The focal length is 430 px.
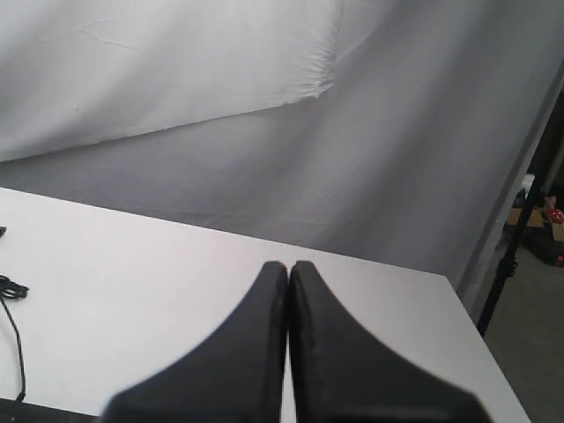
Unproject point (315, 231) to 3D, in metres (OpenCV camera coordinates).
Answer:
(0.083, 0.091, 1.042)

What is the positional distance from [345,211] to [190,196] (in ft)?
1.194

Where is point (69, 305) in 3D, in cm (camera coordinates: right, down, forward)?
(-23.5, 12.4, 48.6)

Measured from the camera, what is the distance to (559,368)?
1.753m

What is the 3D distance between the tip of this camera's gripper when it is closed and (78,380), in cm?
36.1

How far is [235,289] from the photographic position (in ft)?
1.912

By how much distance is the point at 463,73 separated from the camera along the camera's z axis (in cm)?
89.7

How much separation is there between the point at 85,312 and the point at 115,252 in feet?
0.425

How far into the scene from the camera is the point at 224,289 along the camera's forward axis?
1.893 feet

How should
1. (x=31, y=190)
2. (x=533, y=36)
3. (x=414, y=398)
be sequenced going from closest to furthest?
(x=414, y=398) < (x=533, y=36) < (x=31, y=190)

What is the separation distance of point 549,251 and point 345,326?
116.03 inches

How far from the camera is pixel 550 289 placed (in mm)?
2372

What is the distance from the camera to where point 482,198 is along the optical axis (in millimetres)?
1009

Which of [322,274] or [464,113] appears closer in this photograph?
[322,274]

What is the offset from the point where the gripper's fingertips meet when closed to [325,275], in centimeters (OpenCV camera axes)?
(6.6, 9.2, 54.6)

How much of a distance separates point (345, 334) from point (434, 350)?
0.538 meters

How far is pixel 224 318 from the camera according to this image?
20.54 inches

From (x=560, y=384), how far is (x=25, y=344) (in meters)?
1.894

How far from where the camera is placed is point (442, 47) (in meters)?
0.877

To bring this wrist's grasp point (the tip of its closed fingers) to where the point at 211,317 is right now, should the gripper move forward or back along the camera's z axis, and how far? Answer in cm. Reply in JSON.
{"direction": "forward", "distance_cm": 39.9}

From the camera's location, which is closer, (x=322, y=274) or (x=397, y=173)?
(x=322, y=274)

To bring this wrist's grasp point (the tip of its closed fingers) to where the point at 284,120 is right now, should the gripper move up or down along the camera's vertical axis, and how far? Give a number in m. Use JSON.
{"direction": "up", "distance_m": 0.192}

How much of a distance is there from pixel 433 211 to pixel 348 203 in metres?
0.200

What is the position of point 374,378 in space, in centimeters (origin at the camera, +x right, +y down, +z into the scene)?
(1.3, 2.6, 6.1)

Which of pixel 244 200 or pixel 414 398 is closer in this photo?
pixel 414 398

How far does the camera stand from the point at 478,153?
0.967m

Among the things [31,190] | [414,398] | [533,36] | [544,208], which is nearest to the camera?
[414,398]
